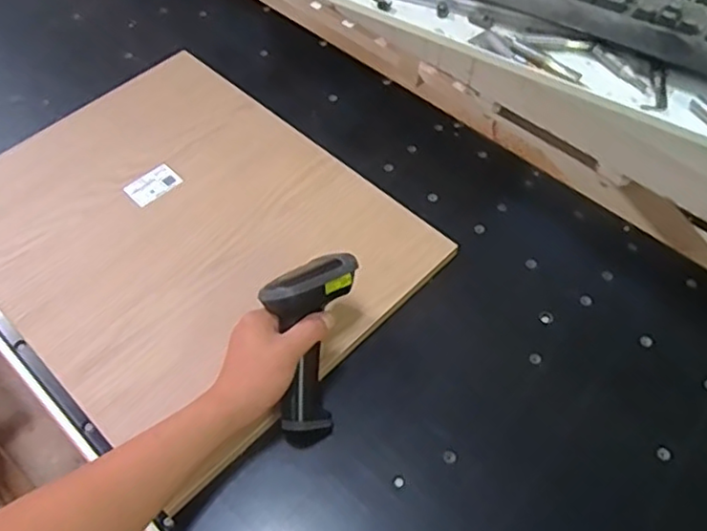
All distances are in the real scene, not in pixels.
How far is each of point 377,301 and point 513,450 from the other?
198 millimetres

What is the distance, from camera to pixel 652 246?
0.77 m

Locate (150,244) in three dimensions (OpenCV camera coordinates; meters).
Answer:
(-0.231, -0.023, 0.727)

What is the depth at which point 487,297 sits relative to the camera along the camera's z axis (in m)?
0.72

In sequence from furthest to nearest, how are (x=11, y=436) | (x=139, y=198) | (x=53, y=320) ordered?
(x=11, y=436) → (x=139, y=198) → (x=53, y=320)

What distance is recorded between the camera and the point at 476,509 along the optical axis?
59.0 cm

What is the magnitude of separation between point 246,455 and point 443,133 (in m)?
0.49

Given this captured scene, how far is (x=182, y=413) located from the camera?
536mm

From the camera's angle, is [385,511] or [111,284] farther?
[111,284]

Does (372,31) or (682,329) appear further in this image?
(372,31)

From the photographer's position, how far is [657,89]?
0.58m

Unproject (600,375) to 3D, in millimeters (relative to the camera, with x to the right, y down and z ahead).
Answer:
(249, 111, 667)

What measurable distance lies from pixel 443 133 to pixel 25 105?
593 mm

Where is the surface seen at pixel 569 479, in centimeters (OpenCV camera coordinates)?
(19.8, 19.7, 60.6)

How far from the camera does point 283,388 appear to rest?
0.57 meters

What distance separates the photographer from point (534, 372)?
667mm

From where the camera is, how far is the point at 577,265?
2.447 feet

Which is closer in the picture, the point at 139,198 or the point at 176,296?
the point at 176,296

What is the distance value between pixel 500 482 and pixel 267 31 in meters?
0.74

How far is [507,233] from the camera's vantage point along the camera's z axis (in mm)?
772

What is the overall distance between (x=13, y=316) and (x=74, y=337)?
74mm

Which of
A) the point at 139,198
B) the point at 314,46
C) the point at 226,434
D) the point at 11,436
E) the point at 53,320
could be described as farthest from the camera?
the point at 11,436

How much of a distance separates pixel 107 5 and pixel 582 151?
829mm
